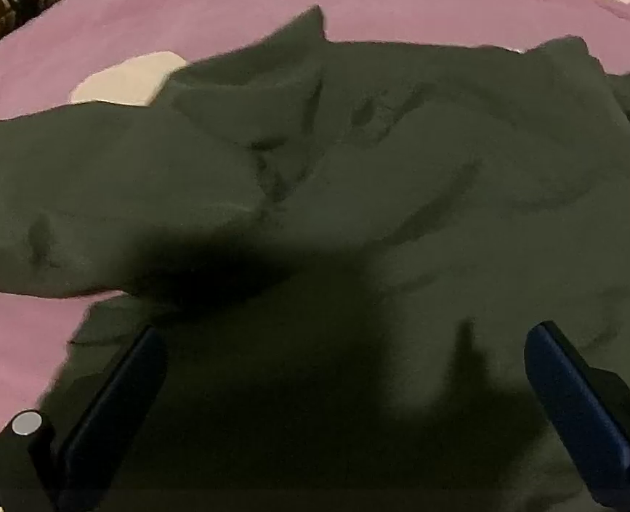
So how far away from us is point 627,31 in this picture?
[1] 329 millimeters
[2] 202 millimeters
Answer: [1] 329 millimeters
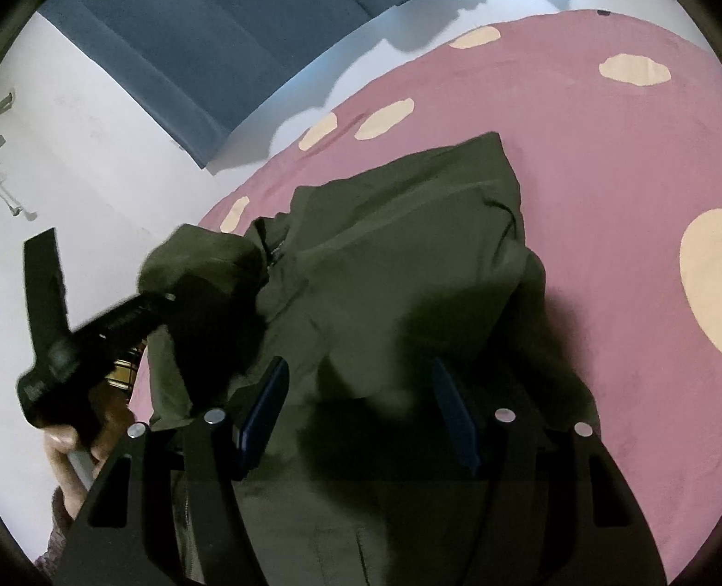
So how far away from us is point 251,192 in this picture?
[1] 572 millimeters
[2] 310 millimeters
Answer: [1] 572 millimeters
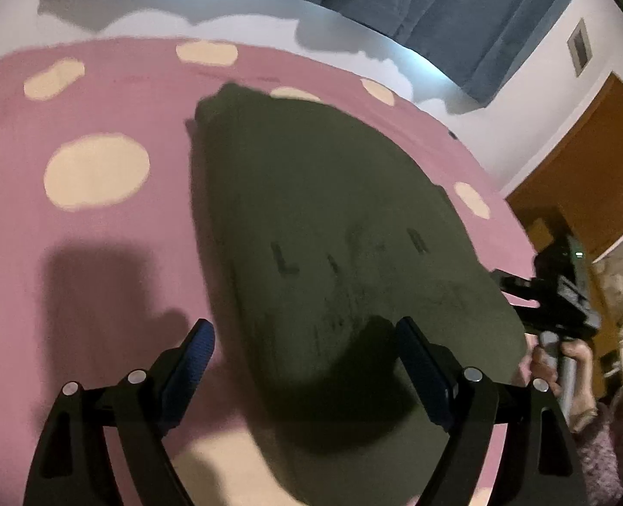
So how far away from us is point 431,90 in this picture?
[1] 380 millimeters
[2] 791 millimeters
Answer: [2] 791 millimeters
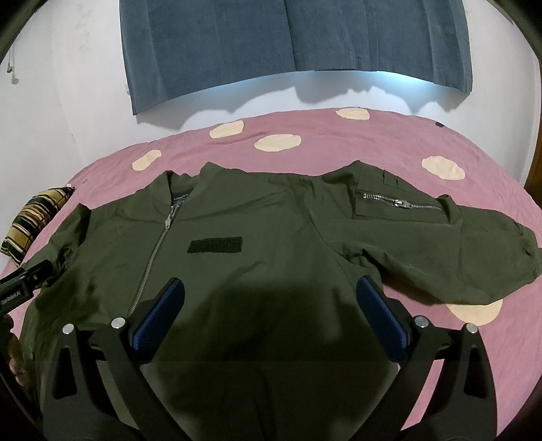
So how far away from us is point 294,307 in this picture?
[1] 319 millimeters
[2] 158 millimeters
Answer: [2] 158 millimeters
